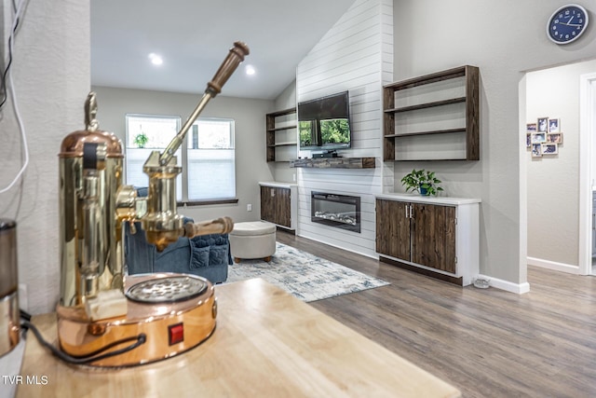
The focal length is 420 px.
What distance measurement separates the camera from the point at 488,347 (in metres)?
2.71

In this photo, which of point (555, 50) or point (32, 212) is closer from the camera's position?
point (32, 212)

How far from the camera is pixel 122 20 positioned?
4996mm

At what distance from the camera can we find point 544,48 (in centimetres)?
357

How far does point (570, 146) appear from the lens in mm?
4484

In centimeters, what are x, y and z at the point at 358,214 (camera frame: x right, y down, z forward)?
(80, 21, 552)

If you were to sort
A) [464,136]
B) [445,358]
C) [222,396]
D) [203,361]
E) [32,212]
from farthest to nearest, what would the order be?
[464,136], [445,358], [32,212], [203,361], [222,396]

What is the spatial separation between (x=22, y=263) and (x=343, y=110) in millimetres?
5038

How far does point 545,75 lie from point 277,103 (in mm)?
4627

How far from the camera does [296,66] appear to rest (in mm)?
6855

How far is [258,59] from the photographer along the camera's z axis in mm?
6355

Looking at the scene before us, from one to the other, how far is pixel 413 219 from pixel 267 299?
3.79 metres

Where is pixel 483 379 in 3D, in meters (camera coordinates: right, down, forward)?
(1.03, 1.00, 2.30)

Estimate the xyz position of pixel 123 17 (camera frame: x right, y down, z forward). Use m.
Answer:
(-2.07, -2.15, 4.93)

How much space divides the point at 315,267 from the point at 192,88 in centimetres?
409

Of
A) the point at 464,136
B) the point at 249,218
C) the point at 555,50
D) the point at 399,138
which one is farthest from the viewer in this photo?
the point at 249,218

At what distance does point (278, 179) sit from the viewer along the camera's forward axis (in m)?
8.13

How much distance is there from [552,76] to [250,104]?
16.6ft

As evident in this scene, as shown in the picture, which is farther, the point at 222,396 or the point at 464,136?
the point at 464,136

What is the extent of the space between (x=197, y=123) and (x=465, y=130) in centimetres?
483

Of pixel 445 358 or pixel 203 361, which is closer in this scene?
pixel 203 361

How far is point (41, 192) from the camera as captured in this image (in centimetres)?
80

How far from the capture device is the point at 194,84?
698 cm
